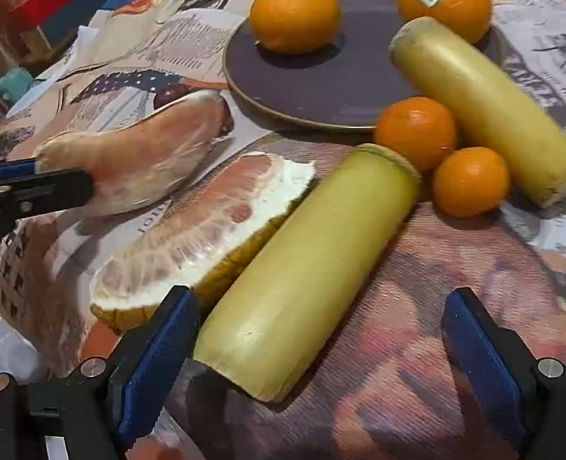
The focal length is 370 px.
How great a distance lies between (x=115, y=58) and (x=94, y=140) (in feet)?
0.897

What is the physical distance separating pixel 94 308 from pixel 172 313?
62mm

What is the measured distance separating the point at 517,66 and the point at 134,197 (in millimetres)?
254

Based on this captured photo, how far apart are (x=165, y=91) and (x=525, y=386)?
0.263 metres

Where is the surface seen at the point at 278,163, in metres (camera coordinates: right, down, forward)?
(-0.002, -0.032, 0.177)

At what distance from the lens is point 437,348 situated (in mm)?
116

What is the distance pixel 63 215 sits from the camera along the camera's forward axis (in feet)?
0.645

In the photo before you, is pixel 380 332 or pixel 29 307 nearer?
pixel 380 332

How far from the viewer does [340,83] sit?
8.52 inches

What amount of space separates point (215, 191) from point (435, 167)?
0.099m

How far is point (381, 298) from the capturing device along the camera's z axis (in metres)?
0.133

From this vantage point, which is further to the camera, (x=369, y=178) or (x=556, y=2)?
(x=556, y=2)

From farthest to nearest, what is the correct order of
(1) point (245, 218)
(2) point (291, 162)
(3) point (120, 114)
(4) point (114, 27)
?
(4) point (114, 27)
(3) point (120, 114)
(2) point (291, 162)
(1) point (245, 218)

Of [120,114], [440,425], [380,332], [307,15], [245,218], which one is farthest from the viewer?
[120,114]

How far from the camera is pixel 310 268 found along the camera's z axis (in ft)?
0.394

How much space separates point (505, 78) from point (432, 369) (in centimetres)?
12.9

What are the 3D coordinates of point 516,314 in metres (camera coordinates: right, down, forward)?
(0.086, 0.034, 0.115)

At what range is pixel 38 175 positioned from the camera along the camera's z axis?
5.46 inches

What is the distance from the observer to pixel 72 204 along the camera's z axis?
15.2 cm

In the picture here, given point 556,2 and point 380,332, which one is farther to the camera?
point 556,2

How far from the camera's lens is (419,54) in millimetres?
147

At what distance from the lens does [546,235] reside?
131 millimetres

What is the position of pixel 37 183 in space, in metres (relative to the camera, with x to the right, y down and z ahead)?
(-0.111, -0.018, 0.137)
